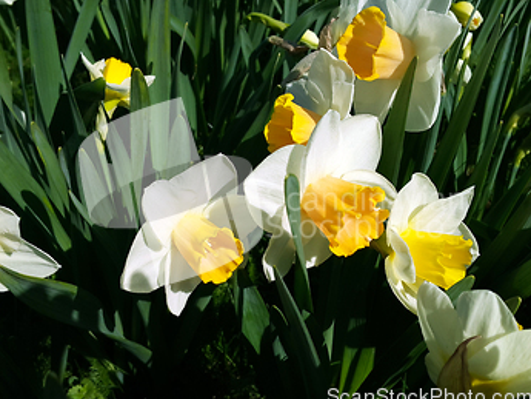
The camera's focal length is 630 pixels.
**Question:** Tell me how far into the scene the flower center at pixel (345, 213) sits, measured from the camera. Report lengths in cm. Format: JSON
**Answer:** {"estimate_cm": 29.3}

**Question:** At what distance from the camera does the green leaf at pixel (65, 305) appear? Report lengths in cm. Format: JSON
**Answer:** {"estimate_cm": 33.1}

**Question:** Now determine: the white petal at pixel (522, 359) or the spot at (394, 19), which is farther from the camera? Format: JSON
**Answer:** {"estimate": "spot at (394, 19)"}

